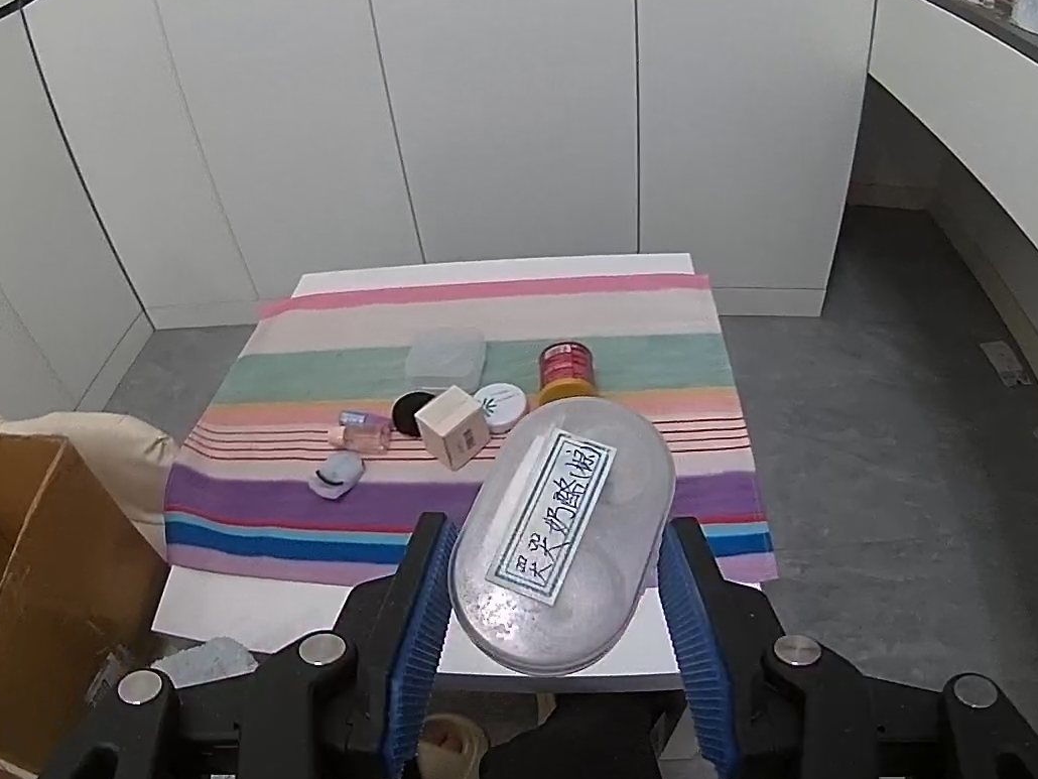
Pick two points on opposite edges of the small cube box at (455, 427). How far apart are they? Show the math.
Physical size ≈ 6.4 cm
Edges: (433, 399), (475, 453)
Size in the image = √((475 − 433)² + (453 − 399)²) = 68 px
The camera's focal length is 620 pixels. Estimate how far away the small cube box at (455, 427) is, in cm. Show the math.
Distance = focal length × physical size ÷ size in the image = 620 × 6.4 ÷ 68 = 58.4 cm
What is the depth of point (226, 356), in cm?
141.5
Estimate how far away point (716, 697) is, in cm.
7.2
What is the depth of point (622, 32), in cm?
95.3
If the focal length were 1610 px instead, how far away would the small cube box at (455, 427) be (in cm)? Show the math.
Distance = focal length × physical size ÷ size in the image = 1610 × 6.4 ÷ 68 = 151.5 cm
